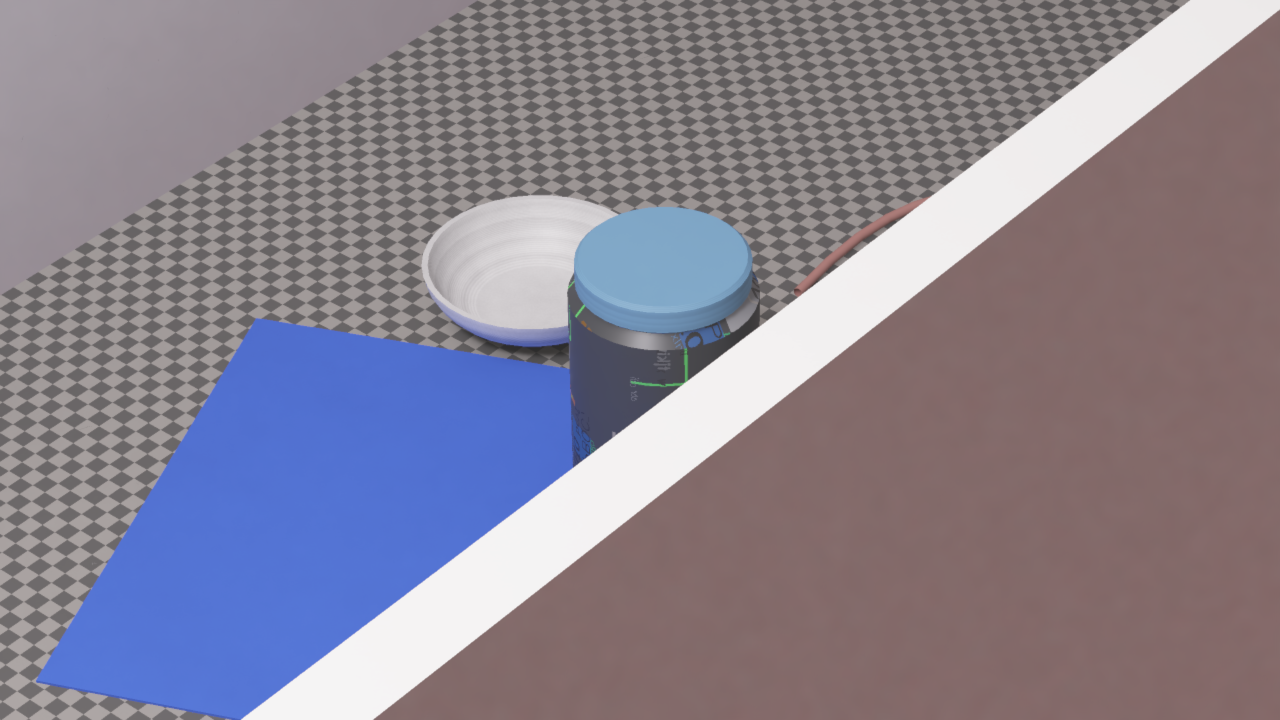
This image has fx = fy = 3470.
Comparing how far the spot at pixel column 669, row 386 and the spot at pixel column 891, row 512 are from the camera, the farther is the spot at pixel column 669, row 386.
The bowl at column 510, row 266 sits 1.77 m from the camera.
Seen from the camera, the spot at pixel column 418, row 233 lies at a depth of 1.81 m.
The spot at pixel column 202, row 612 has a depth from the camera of 1.57 m.
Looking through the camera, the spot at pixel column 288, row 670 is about 1.54 m away.
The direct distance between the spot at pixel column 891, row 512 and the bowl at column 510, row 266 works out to 0.96 m.
